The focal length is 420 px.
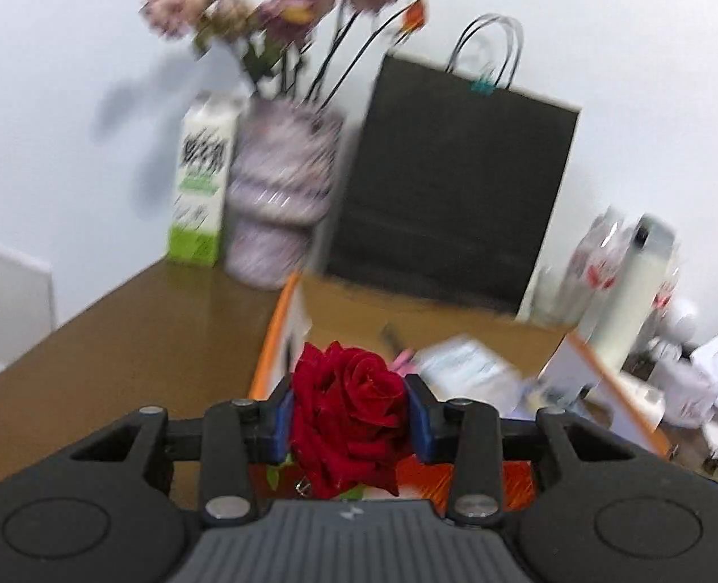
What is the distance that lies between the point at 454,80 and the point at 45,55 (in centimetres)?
76.6

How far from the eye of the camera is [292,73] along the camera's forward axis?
0.442 m

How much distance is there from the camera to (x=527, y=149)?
46.5cm

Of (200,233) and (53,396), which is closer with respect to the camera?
(53,396)

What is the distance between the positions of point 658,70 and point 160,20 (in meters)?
0.708

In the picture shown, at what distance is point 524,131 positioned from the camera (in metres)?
0.461

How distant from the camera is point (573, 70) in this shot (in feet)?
1.681

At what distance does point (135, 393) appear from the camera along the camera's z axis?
0.308 m

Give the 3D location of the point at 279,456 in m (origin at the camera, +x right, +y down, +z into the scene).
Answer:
(-0.020, 0.042, 0.102)

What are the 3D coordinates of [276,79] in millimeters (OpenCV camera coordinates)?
(-99, -255, 458)

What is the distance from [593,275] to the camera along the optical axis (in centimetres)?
56.7

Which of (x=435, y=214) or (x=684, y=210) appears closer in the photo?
(x=435, y=214)

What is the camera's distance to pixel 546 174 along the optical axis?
0.467 metres

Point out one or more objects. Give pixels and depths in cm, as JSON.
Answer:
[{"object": "red cardboard box", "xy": [278, 331], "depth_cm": 31.7}, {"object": "black paper bag", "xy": [449, 195], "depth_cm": 50.1}, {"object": "milk carton", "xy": [202, 184], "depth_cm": 52.7}]

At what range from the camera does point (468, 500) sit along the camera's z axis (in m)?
0.063

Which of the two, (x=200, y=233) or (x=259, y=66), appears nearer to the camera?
(x=259, y=66)

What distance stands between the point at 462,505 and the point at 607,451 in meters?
0.041

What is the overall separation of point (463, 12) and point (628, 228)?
0.415 meters
